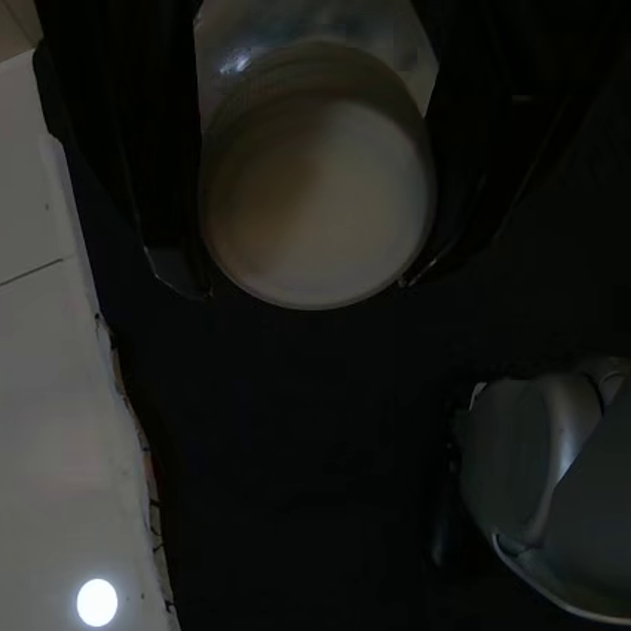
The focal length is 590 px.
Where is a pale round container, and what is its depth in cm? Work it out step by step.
Position in the image: (314, 195)
Endpoints: (319, 43), (319, 308)
Size in the image = 308 - 43 = 265 px
True size: about 3.9 cm
Depth = focal length * true size / size in the image = 590 * 3.9 / 265 = 8.7 cm
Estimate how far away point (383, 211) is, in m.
0.09
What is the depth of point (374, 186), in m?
0.08
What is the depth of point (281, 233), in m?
0.09
